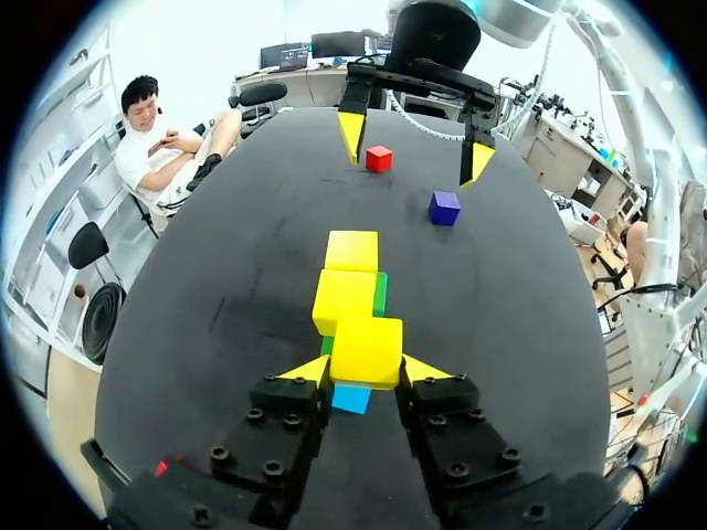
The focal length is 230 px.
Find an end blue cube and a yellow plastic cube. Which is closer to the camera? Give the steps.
End blue cube: pixel (445, 207), depth ≈ 25.8 cm
Yellow plastic cube: pixel (351, 251), depth ≈ 13.9 cm
Comparison: 13.9 < 25.8
Answer: yellow plastic cube
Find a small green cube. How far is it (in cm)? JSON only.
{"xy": [383, 287], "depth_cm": 16.0}
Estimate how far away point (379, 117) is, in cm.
50.6
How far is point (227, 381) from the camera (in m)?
0.165
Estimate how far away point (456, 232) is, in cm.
27.6
